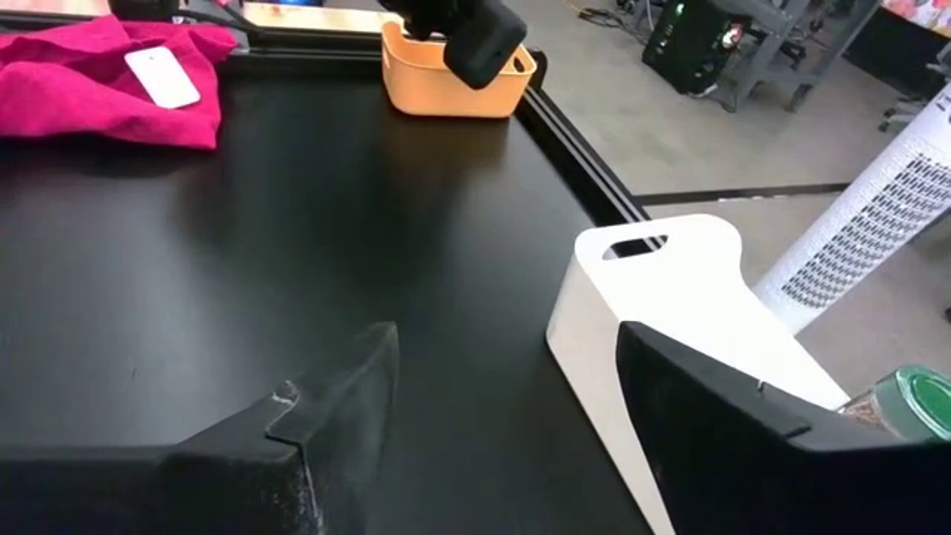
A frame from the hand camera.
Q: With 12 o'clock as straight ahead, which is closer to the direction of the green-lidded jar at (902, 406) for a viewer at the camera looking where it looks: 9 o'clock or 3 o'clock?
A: 3 o'clock
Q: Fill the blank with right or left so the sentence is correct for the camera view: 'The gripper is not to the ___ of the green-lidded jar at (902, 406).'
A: right
